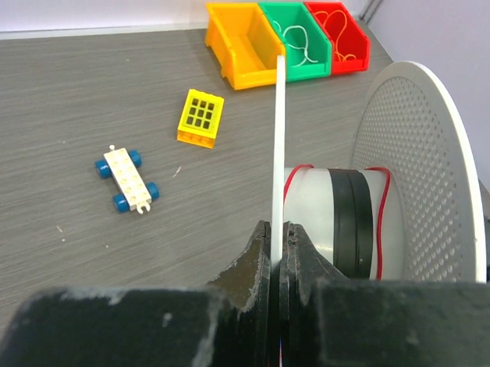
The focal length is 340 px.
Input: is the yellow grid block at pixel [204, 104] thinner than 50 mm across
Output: no
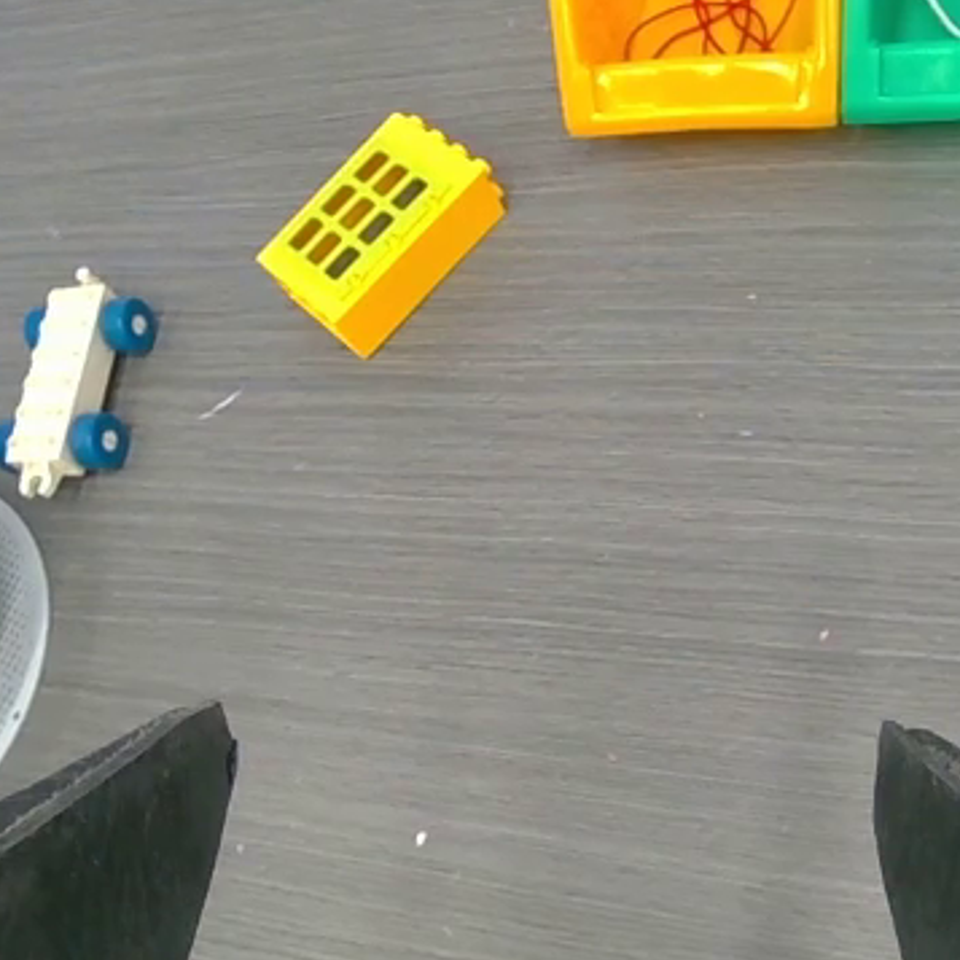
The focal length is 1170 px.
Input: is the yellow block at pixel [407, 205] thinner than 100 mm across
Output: yes
